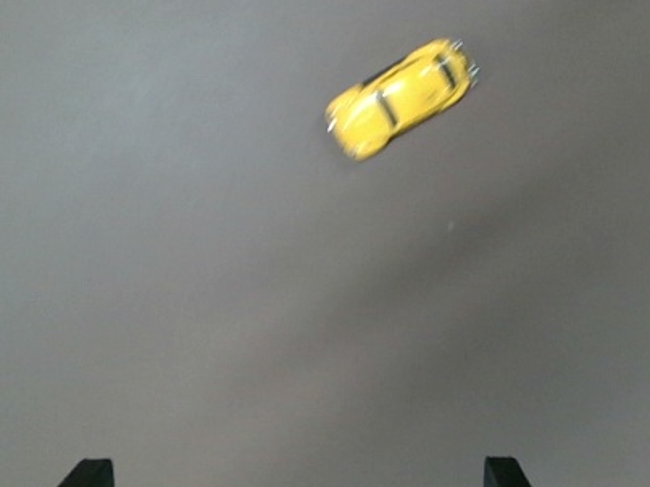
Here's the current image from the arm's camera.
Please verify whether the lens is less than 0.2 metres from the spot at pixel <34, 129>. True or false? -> False.
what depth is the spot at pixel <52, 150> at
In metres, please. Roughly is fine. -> The camera is 0.45 metres from the spot at pixel <52, 150>.
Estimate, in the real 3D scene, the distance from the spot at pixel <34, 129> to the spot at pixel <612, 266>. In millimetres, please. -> That's roughly 455 millimetres.
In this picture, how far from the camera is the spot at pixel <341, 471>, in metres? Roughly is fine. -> It's about 0.52 metres away.
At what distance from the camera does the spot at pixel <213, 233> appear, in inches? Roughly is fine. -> Close to 19 inches.
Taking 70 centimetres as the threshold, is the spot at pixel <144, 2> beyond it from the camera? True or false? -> False.
